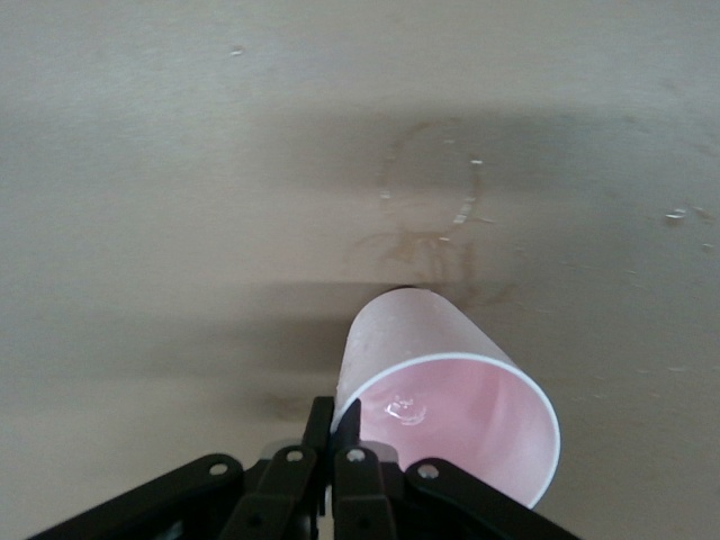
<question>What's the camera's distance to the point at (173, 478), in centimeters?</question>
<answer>10.5cm</answer>
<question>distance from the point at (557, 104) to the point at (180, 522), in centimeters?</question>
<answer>19.8cm</answer>
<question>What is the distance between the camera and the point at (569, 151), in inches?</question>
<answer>7.5in</answer>
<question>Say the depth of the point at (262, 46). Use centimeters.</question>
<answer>17.3cm</answer>
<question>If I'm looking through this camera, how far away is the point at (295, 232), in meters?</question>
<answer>0.198m</answer>
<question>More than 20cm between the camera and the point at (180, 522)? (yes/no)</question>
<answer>no</answer>
